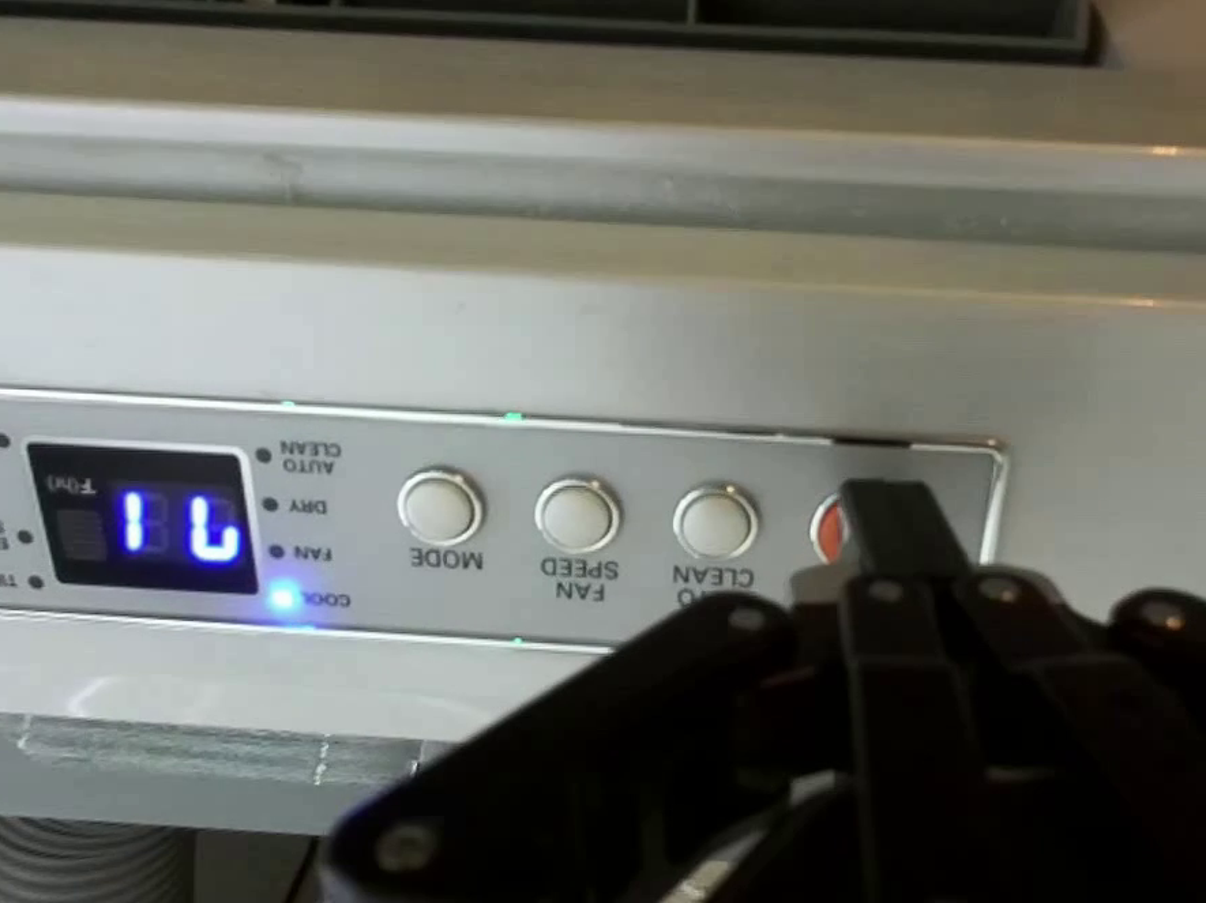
Prompt: How much is the width of the digital display?
Response: Maybe 3.9 centimetres.

Prompt: For the ribbed hose and the digital display, which is farther from the camera?
Response: That's the ribbed hose.

Prompt: Based on this photo, what's the distance between the ribbed hose at x=42, y=860 and the digital display at x=145, y=510?
Response: Just about 57.1 centimetres.

